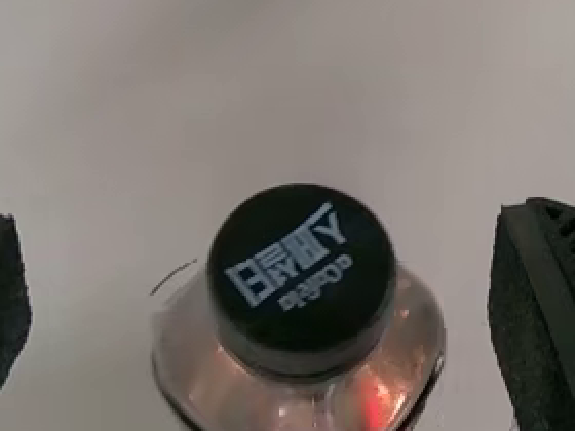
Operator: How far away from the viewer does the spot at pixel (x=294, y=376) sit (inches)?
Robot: It's 6.5 inches away.
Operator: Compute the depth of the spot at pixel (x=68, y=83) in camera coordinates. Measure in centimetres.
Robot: Around 38.7 centimetres.
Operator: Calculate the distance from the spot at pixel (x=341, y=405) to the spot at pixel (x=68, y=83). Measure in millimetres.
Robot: They're about 261 millimetres apart.
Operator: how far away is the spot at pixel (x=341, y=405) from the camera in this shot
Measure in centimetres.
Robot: Its depth is about 18.0 centimetres.
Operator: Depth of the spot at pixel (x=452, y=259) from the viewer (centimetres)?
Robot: About 34.6 centimetres.
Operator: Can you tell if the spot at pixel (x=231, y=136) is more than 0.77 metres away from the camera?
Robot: No.
